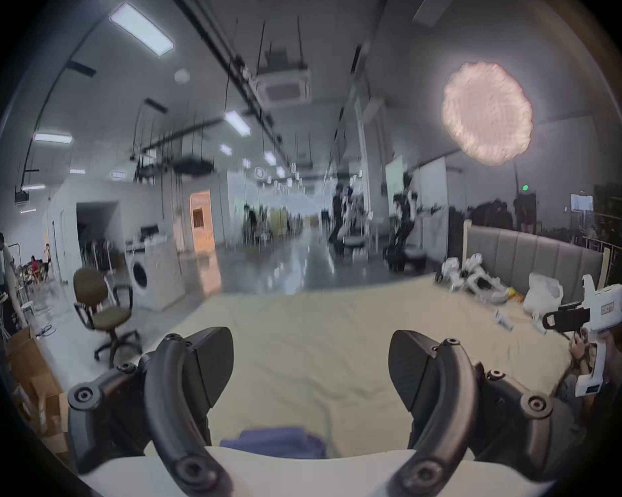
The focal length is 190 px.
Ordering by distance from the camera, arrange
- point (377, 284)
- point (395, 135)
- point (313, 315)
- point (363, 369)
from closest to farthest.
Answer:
point (363, 369) → point (313, 315) → point (377, 284) → point (395, 135)

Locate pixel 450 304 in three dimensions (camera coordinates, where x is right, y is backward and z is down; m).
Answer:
(0.730, -0.788, 0.297)

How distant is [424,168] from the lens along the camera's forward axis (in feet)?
9.735

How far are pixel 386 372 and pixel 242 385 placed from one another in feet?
1.475

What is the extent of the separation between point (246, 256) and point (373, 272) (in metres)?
3.519

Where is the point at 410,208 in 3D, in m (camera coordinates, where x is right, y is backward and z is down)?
(1.514, -2.589, -0.612)

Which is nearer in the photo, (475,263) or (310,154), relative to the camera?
(475,263)

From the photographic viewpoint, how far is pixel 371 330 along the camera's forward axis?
2.350ft

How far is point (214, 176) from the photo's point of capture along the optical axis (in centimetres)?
651.4

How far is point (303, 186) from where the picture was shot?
7.467m

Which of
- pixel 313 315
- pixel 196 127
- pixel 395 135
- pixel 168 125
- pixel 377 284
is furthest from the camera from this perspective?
pixel 395 135

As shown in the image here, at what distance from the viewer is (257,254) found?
5251mm

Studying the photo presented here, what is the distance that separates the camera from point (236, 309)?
1009 millimetres

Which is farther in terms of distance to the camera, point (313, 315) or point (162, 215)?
point (162, 215)

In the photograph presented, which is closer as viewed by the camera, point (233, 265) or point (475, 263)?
point (475, 263)

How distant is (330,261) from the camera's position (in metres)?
3.949

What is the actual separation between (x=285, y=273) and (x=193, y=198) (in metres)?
6.017

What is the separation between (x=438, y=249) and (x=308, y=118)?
683.6 centimetres

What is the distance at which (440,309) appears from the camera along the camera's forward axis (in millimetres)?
770

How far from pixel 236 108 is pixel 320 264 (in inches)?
231.02

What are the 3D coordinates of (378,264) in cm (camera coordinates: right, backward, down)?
(124.5, -332.7, 29.5)

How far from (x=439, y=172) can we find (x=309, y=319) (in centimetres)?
306.9

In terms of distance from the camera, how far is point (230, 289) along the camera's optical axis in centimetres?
262.4
